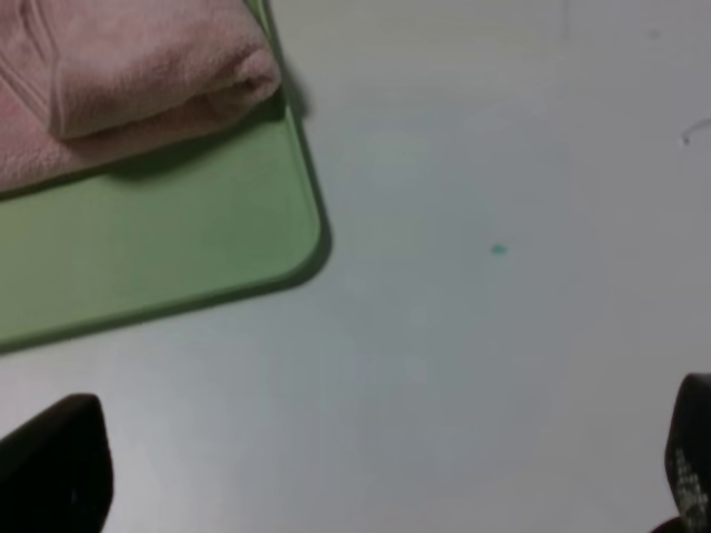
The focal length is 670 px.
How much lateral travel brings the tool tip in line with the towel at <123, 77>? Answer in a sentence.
The horizontal offset in the image from the tool tip to the towel at <123, 77> is 0.128 metres left.
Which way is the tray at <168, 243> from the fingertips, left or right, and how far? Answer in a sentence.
Relative to the jaws, the side-to-side position of the tray at <168, 243> is 0.111 metres left.
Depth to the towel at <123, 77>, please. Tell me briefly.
The scene depth at the towel at <123, 77> is 0.362 metres.
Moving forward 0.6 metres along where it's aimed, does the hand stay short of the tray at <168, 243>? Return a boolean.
false
